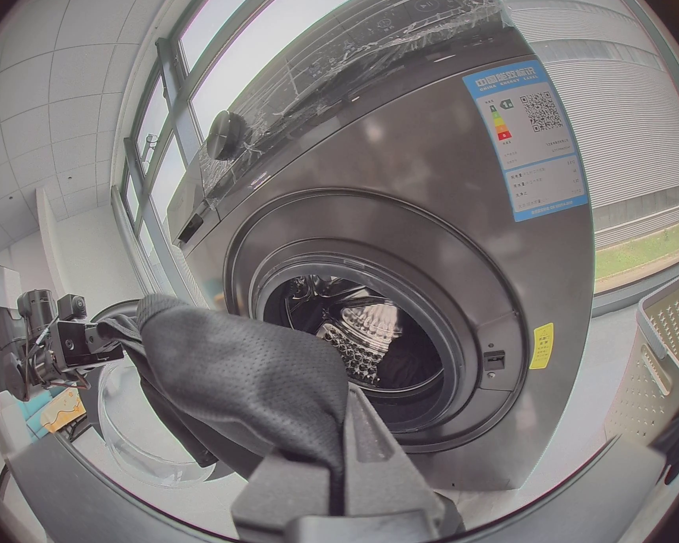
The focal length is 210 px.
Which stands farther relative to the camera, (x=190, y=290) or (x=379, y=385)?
(x=190, y=290)

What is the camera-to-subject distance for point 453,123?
113 mm

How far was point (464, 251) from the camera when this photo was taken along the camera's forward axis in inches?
5.83

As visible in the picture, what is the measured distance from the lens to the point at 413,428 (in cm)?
25.6

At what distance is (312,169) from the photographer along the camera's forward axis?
17.3 centimetres

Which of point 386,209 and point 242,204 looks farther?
point 242,204

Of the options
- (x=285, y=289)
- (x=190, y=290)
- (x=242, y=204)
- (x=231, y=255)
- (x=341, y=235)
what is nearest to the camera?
(x=341, y=235)

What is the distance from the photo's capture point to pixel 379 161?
0.147 m

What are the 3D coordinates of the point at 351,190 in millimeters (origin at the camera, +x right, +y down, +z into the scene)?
(11, -69, 168)

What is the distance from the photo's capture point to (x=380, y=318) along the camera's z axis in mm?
580

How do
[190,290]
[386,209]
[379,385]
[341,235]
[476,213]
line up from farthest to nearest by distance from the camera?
[190,290]
[379,385]
[341,235]
[386,209]
[476,213]

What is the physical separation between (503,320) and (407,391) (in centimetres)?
25.6

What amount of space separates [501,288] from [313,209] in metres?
0.184

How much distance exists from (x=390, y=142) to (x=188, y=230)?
1.153ft

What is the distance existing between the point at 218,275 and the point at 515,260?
1.301ft

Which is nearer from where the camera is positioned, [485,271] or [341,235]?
[485,271]

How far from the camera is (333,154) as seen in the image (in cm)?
15.9

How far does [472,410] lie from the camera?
201 millimetres

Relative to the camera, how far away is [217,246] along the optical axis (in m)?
0.289

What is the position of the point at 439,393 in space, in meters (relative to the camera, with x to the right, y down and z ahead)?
(0.153, 0.184, 0.265)

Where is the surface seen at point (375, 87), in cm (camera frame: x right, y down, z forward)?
(2.8, -13.7, 12.0)

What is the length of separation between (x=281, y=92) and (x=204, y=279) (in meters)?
0.349

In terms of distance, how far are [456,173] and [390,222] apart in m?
0.064
